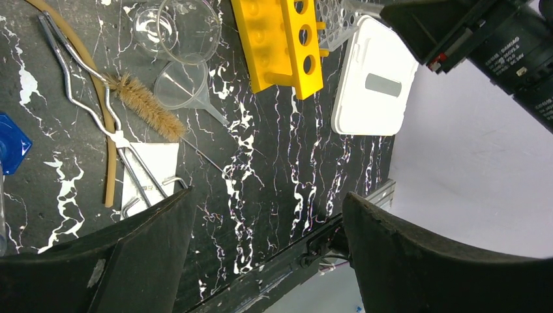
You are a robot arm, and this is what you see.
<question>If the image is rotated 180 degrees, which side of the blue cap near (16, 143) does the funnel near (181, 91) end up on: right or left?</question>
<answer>left</answer>
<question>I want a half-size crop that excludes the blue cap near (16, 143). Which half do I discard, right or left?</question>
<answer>left</answer>
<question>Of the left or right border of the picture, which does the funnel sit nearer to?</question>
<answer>left</answer>
